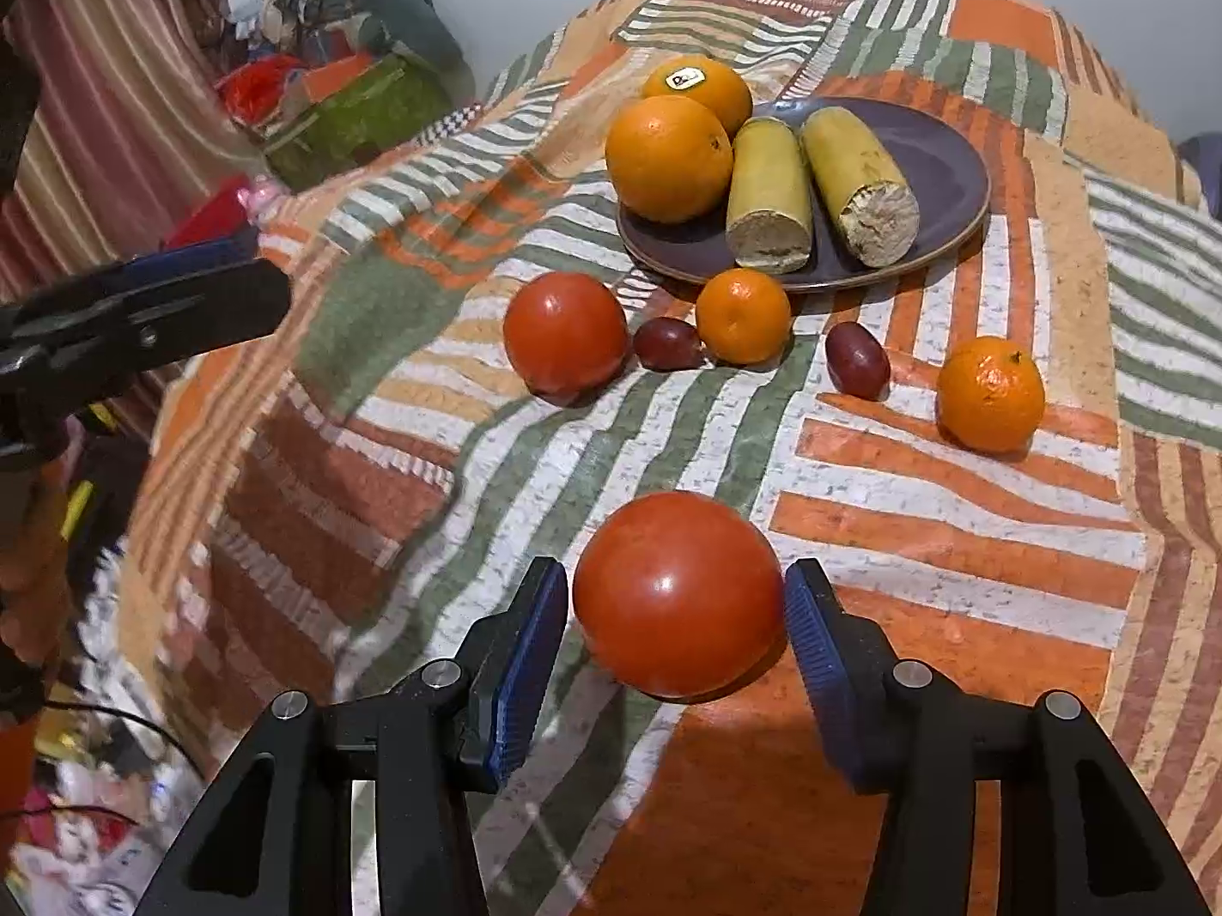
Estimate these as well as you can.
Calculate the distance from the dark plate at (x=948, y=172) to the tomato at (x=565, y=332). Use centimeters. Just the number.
20.0

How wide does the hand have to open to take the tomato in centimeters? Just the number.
4.5

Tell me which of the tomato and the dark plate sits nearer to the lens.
tomato

